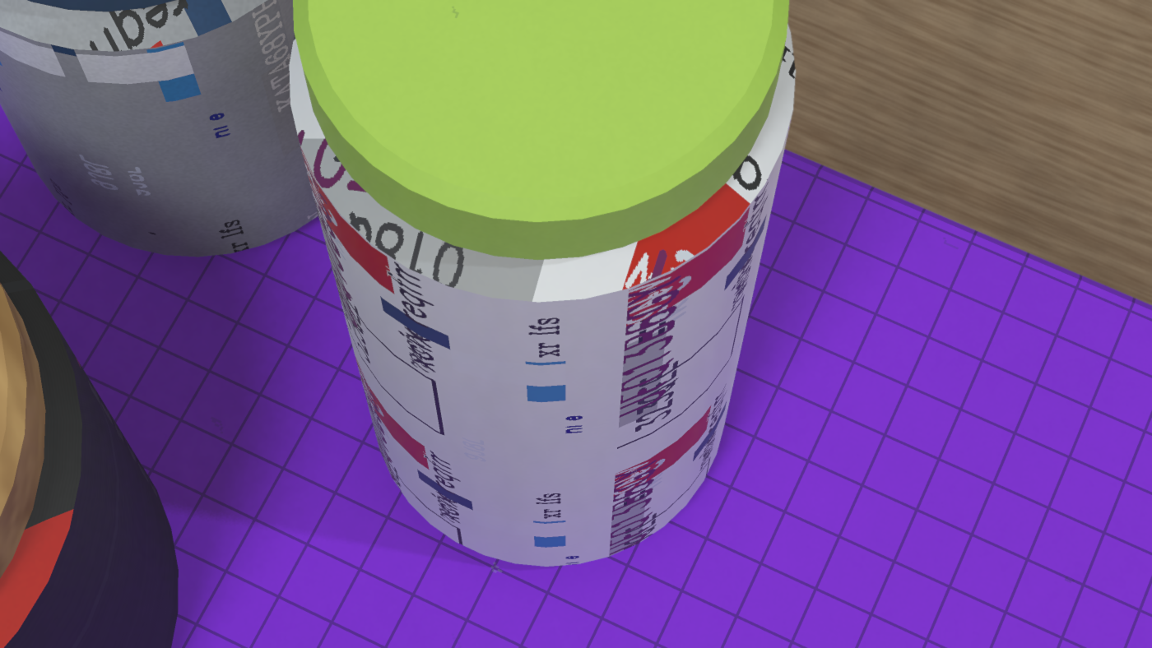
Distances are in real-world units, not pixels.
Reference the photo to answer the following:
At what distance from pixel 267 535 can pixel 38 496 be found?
94 millimetres

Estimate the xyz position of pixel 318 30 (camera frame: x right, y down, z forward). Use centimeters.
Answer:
(-3.0, -3.5, 24.9)

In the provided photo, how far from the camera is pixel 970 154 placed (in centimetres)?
117.6

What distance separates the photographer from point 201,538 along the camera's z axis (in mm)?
381

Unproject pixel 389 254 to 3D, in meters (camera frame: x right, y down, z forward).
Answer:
(-0.023, -0.009, 0.260)

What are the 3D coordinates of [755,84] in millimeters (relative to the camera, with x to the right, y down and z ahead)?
(21, -28, 247)

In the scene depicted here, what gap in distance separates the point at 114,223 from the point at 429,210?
0.16m

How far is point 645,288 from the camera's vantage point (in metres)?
0.26

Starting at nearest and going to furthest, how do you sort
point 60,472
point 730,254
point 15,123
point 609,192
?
point 609,192
point 730,254
point 60,472
point 15,123

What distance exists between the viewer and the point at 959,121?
118.4 cm

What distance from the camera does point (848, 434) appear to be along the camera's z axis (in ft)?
1.28

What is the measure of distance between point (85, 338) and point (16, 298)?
0.308 feet

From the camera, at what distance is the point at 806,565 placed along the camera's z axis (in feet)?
1.25

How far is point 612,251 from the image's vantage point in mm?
257

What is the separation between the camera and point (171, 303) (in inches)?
15.68

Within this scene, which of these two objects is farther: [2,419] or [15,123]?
[15,123]

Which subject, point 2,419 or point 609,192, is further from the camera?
point 2,419

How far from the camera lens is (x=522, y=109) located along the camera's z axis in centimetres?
24.5

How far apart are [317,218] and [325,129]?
15.2cm

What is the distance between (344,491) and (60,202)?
0.257 feet

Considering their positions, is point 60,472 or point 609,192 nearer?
point 609,192

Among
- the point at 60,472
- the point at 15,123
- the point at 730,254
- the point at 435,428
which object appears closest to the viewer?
the point at 730,254

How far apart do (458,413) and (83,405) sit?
0.05 meters
